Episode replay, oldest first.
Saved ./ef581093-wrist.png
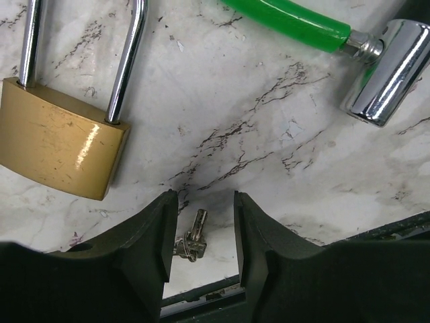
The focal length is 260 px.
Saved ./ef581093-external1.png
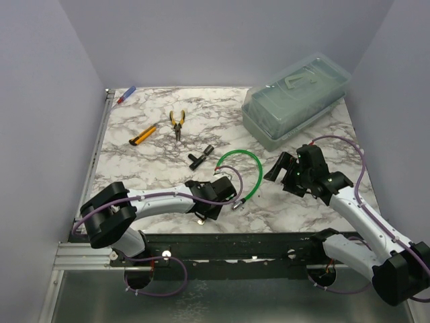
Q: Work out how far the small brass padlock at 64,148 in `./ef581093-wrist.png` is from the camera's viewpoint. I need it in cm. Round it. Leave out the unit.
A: 13
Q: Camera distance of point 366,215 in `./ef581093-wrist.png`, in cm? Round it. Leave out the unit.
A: 16
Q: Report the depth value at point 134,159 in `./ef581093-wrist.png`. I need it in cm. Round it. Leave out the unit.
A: 15
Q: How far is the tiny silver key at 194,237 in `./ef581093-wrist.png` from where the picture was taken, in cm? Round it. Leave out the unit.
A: 17
